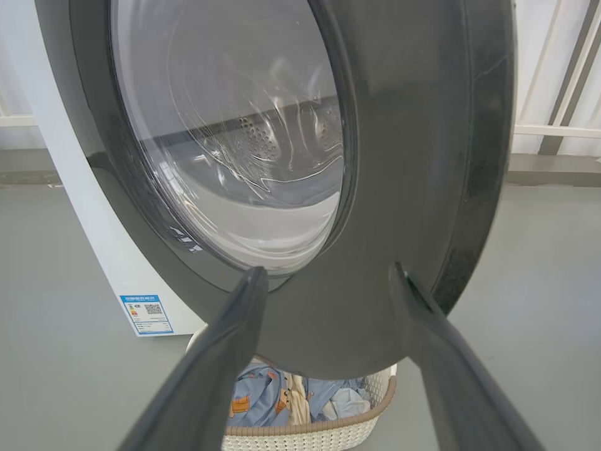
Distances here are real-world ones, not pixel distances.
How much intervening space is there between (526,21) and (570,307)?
1045 millimetres

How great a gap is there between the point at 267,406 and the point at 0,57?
4.720 feet

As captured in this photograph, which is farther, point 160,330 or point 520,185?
point 520,185

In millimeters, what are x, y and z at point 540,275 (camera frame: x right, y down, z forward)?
(636, 136, 748)

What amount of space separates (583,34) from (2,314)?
197.7 centimetres

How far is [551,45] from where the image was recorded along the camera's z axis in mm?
1052

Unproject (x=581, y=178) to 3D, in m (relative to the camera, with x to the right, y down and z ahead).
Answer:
(1.226, -0.203, 1.193)

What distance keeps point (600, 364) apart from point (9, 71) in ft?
6.197

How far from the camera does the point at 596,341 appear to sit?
0.571 m

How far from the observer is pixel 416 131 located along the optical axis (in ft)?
0.422

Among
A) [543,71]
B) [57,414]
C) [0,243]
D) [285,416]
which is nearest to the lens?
[285,416]

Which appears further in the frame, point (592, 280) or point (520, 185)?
point (520, 185)

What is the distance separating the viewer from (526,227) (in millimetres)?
946

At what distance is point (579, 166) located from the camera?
1236 mm

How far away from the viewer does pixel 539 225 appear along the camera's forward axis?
95.6cm

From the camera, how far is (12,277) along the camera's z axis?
2.676 feet

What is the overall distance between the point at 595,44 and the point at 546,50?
0.642 feet

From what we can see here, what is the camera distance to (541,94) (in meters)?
1.155

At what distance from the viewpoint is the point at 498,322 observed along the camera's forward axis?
63.1 centimetres

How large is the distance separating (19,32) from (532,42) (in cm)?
146.7

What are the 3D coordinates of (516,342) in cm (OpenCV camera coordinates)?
(44.2, 24.3, 58.4)

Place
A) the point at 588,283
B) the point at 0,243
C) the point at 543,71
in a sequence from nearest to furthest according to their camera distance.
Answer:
the point at 588,283, the point at 0,243, the point at 543,71

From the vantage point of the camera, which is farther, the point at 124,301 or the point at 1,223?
the point at 1,223
